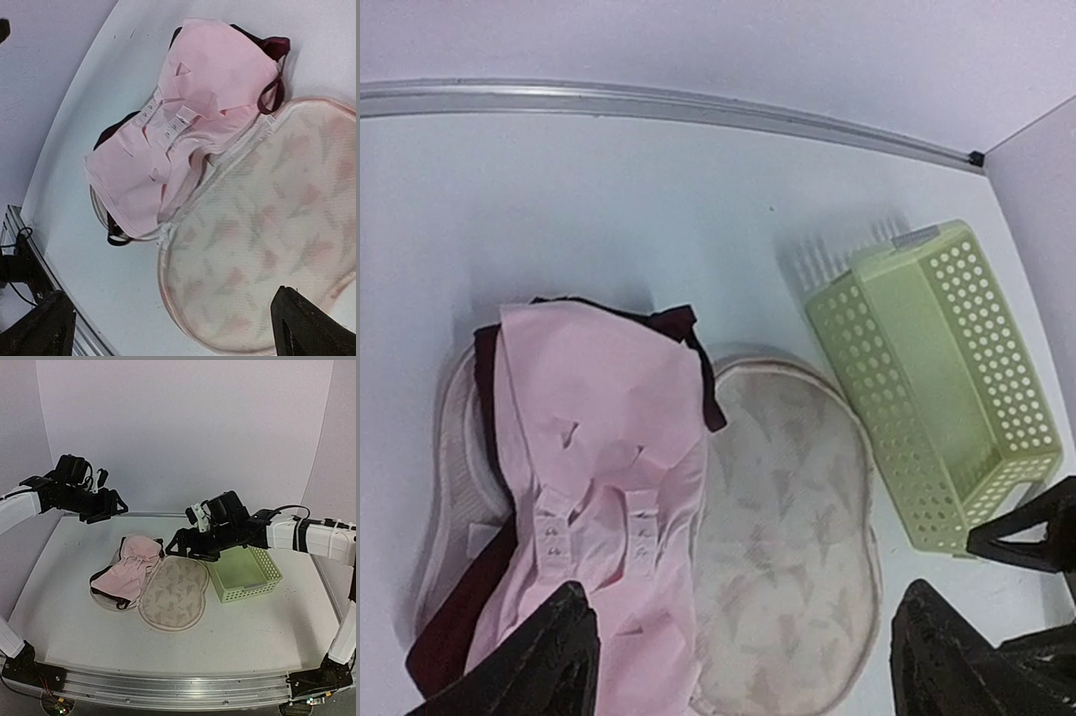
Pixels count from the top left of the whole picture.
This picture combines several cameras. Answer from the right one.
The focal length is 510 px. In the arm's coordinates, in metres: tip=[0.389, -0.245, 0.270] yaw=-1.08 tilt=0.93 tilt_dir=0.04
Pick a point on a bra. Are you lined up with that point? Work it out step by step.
Bra: at (593, 449)
Where the gripper would land if lowered vertically: (569, 558)
Offset right in the image ≈ 0.012 m
Offset up in the image ≈ 0.064 m
Image right, in the arm's axes = (cos(yaw), sin(yaw)) = (cos(-1.08), sin(-1.08)) = (0.471, -0.882)
Image up, in the arm's axes = (-sin(yaw), cos(yaw)) = (0.882, 0.471)
Move = offset right × image right + offset up × image up = 0.012 × (0.471, -0.882) + 0.064 × (0.882, 0.471) = (0.062, 0.020) m
Goal = tip + move = (0.389, -0.245) + (0.062, 0.020) = (0.451, -0.225) m
Distance to move = √(0.062² + 0.020²) = 0.065 m
Lined up (within 0.02 m)? 0.065 ≥ 0.02, so no
